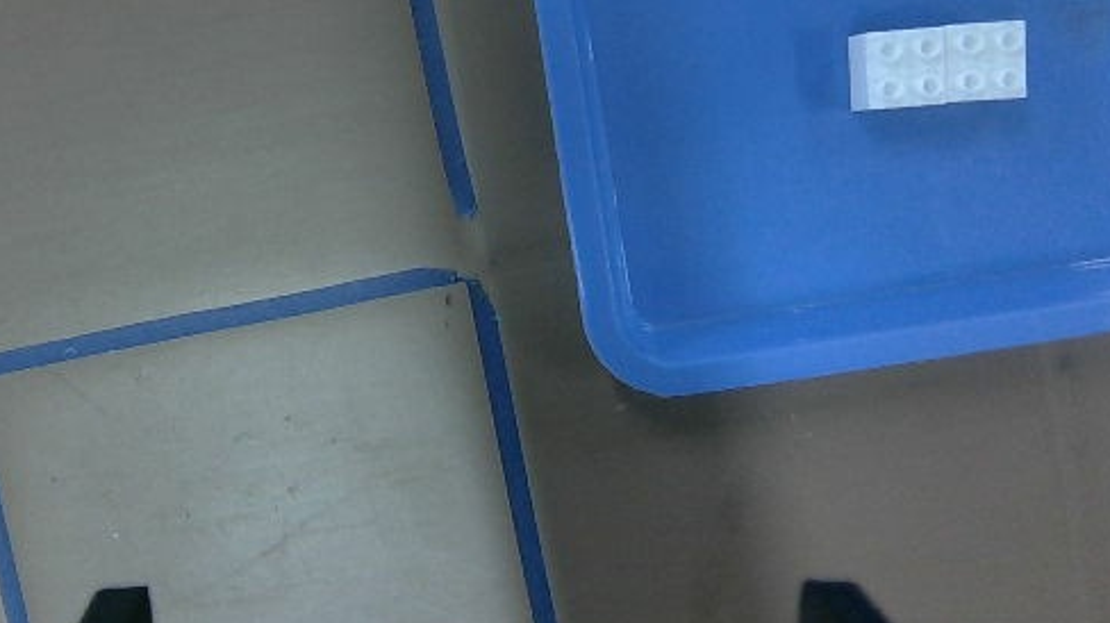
Ignore everything else; how wide is the white block located at (906,67)? 31 mm
So how long's the white block located at (906,67)? 69 mm
The white block located at (906,67) is how far from the camera? 435 mm
